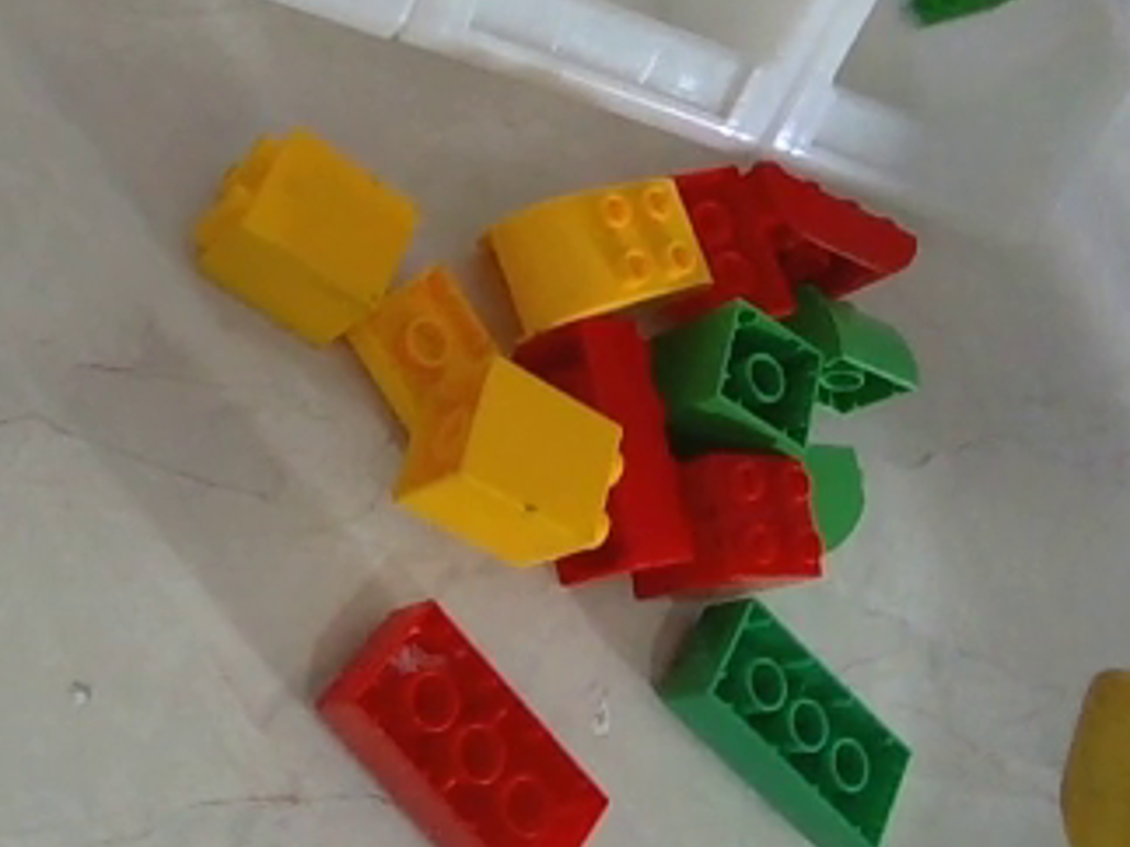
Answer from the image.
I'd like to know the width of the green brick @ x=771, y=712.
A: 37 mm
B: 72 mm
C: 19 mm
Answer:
A
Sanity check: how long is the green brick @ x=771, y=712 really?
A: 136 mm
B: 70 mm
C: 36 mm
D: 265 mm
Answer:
B
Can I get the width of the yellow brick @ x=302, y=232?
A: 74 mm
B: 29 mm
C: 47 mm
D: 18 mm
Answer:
C
